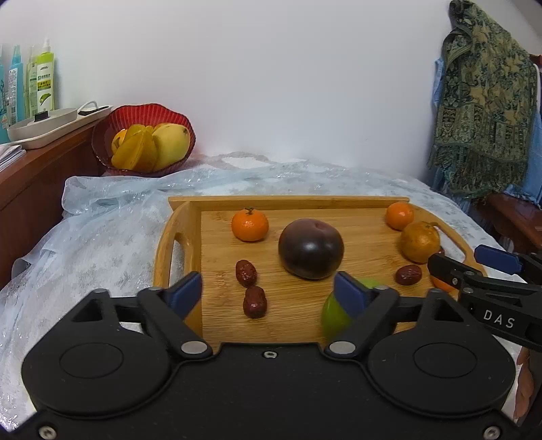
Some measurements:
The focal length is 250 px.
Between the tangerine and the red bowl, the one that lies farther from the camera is the red bowl.
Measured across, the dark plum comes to 63 mm.
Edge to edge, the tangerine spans 41 mm.
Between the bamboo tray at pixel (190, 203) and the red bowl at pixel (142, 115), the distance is 336 mm.
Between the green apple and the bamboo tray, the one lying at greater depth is the bamboo tray.
